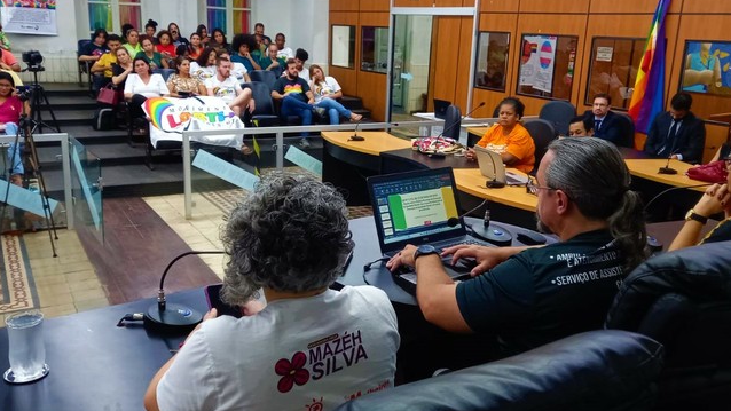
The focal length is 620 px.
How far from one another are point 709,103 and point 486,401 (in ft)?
20.0

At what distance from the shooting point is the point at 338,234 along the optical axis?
47.6 inches

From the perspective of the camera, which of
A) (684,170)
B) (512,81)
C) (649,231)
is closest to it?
(649,231)

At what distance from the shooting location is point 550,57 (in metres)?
7.38

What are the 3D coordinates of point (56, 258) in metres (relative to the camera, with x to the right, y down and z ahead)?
(-2.17, 0.37, 4.33)

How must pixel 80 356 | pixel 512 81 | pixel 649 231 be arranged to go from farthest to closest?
pixel 512 81
pixel 649 231
pixel 80 356

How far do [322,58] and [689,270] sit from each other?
433 inches

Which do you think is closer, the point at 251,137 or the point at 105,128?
the point at 251,137

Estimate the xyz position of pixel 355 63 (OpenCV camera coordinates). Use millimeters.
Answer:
(-172, -2501, 10891)

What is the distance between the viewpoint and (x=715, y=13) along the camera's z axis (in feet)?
18.7

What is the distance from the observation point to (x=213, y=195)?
5.36 meters

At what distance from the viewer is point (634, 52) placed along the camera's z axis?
21.2ft

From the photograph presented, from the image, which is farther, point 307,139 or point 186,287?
point 307,139

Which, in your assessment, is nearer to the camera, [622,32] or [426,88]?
[622,32]

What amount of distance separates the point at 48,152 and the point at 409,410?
468 cm

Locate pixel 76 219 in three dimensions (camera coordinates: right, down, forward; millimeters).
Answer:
(-2289, 109, 4886)

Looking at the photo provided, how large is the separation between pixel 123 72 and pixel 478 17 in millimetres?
4619

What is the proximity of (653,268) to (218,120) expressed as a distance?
591cm

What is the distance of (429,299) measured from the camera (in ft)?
5.82

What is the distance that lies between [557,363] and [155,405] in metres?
0.76

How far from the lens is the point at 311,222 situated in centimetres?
117

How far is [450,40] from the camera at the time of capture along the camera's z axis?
8.83 metres

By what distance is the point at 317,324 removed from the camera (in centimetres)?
115
